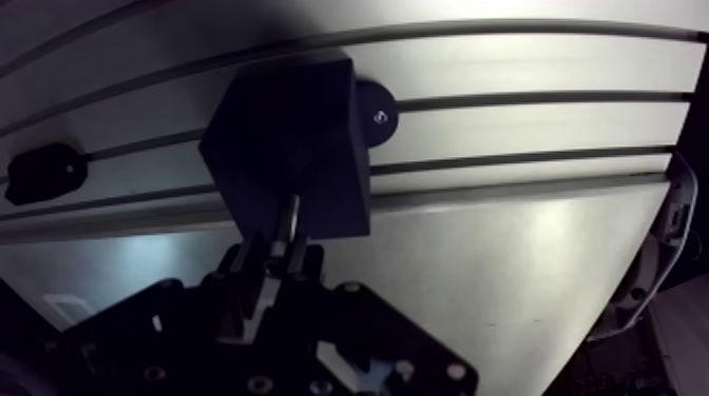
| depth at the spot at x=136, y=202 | 31.5 cm |
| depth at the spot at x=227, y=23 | 20.6 cm |
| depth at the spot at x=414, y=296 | 37.7 cm |
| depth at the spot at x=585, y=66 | 21.1 cm |
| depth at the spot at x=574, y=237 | 31.1 cm |
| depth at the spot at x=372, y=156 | 27.3 cm |
